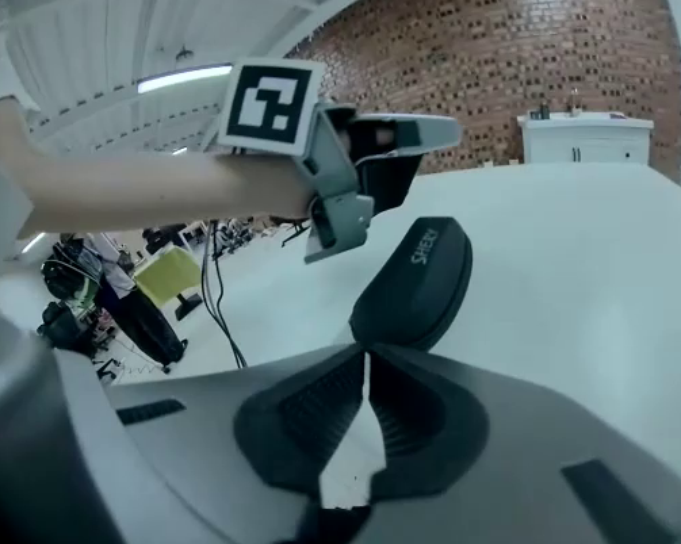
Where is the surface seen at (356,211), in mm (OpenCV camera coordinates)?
(12, -47, 157)

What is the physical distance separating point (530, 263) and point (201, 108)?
521.9cm

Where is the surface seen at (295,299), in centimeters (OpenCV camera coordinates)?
(-6.7, 4.2, 30.7)

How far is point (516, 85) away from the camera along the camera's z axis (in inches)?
34.69

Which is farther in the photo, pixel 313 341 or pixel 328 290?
pixel 328 290

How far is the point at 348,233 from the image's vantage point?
0.541 feet

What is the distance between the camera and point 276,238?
3.144m

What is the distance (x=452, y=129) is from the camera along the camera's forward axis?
0.129 meters

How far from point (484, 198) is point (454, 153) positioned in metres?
1.840

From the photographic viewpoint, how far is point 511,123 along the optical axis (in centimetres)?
111.4

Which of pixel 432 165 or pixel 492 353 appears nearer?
pixel 492 353

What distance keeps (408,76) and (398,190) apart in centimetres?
215.3

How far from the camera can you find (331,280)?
1.016 ft

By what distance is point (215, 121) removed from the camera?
3493mm

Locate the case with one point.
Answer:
(416, 280)

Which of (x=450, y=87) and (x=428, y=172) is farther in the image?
(x=428, y=172)

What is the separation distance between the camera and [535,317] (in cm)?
12.9

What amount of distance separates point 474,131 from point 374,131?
2053mm
